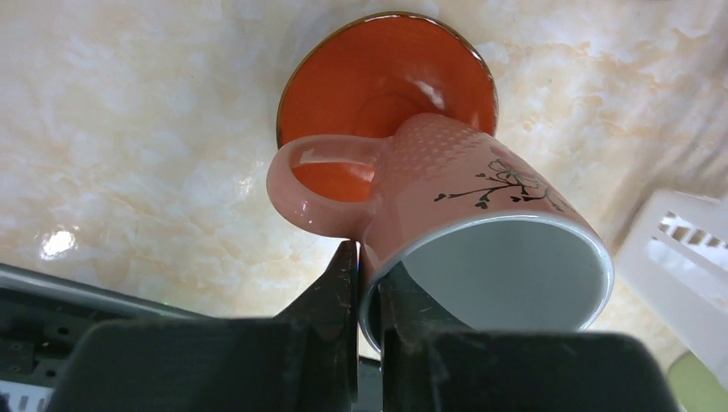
Determine whether the spot at pixel (82, 24) is positioned at a distance of less than 35 cm from the camera. Return a boolean.
true

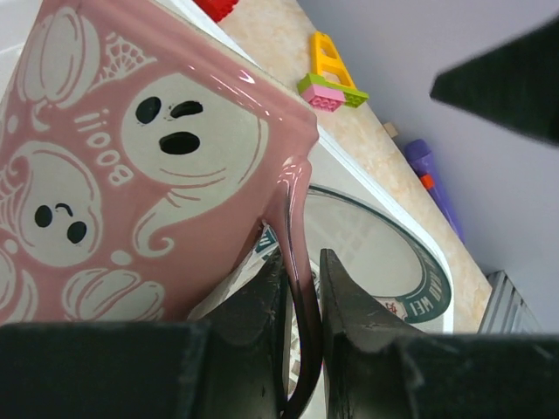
Determine whether the spot at pixel (310, 95) is positioned at a distance of less than 100 cm from the camera. Return a boolean.
true

